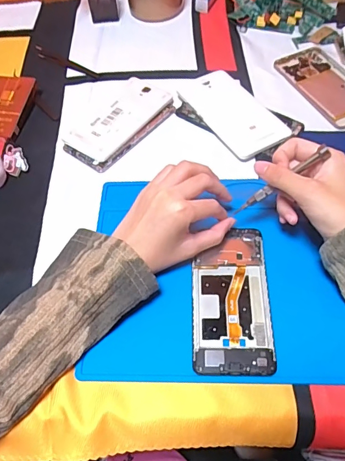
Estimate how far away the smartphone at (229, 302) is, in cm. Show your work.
Opposite edges: (233, 229), (235, 376)
Real span parallel to the image plane ≈ 13.8 cm
Apparent span = √((235 − 233)² + (376 − 229)²) = 147 px
Focal length ≈ 390 px
Depth = focal length × real span / apparent span = 390 × 13.8 / 147 = 36.6 cm
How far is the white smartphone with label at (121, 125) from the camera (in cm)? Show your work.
Opposite edges: (77, 159), (162, 88)
Real span parallel to the image plane ≈ 14.1 cm
Apparent span = √((162 − 77)² + (159 − 88)²) = 111 px
Depth = focal length × real span / apparent span = 390 × 14.1 / 111 = 49.5 cm
